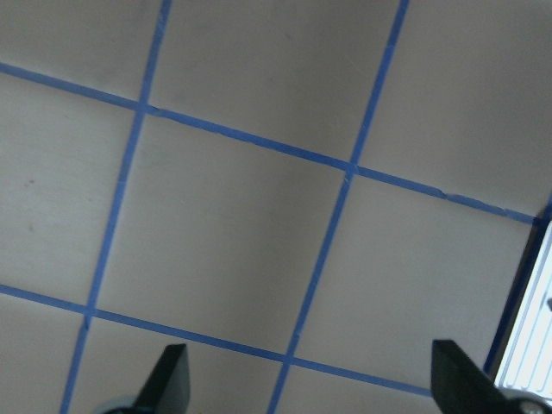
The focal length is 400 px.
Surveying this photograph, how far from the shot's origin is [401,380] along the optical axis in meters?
0.49

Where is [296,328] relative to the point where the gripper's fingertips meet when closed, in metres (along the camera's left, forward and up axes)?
(-0.010, 0.315, -0.086)

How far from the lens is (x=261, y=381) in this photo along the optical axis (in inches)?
19.06

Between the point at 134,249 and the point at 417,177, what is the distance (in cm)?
33.0

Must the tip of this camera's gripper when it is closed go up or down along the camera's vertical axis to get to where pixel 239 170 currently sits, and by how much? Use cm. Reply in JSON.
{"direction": "up", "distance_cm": 9.8}

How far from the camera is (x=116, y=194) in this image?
1.449 ft

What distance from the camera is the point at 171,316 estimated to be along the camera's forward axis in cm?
46.6

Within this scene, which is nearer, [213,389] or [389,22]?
[389,22]

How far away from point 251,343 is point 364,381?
147mm

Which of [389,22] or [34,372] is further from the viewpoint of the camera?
[34,372]

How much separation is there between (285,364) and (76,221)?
29.3 centimetres

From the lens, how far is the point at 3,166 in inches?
17.00

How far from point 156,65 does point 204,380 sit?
36.4 centimetres

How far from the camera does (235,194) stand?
1.468 ft

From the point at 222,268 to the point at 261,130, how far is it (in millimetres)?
162

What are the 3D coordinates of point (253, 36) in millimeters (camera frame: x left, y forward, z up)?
(26, 422, 179)

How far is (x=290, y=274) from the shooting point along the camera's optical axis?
1.525ft

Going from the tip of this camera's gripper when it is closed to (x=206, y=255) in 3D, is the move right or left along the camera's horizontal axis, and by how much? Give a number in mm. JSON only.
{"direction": "left", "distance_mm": 93}

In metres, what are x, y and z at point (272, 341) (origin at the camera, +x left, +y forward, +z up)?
(0.006, 0.477, -0.160)

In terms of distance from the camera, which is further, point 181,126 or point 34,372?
point 34,372

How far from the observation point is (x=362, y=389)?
0.49 meters

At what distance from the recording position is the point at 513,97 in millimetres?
445

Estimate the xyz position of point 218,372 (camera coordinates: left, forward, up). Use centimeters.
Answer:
(7.1, 48.0, -19.8)

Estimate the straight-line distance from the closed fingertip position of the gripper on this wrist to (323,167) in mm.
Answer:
307

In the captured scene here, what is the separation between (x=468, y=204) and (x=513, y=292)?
0.12 m
